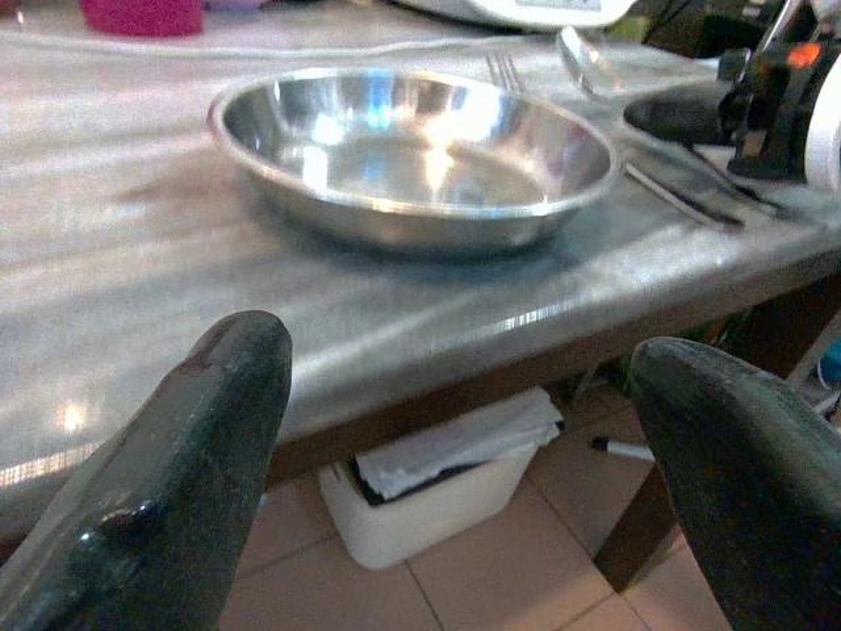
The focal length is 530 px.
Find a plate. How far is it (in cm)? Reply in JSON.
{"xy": [414, 157], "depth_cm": 23.9}
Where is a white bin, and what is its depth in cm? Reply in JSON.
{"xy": [434, 473], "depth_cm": 67.4}
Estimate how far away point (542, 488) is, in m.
0.968
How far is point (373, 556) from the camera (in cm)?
78.1
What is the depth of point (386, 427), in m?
0.161
